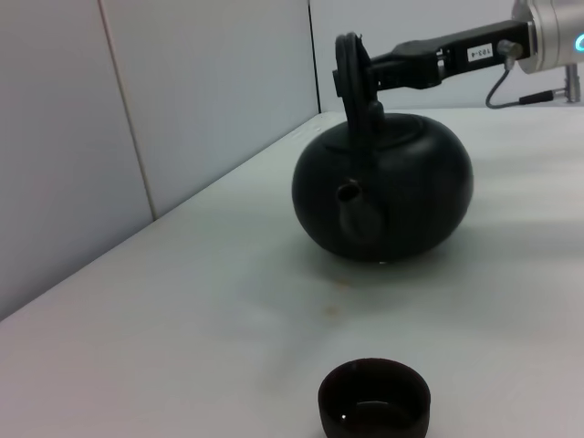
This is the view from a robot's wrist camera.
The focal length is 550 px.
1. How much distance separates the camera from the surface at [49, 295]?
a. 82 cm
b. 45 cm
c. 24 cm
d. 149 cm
b
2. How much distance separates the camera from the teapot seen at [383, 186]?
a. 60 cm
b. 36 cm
b
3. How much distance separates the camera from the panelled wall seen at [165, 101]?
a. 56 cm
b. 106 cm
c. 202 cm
a
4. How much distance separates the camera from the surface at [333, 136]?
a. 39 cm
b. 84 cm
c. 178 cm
a
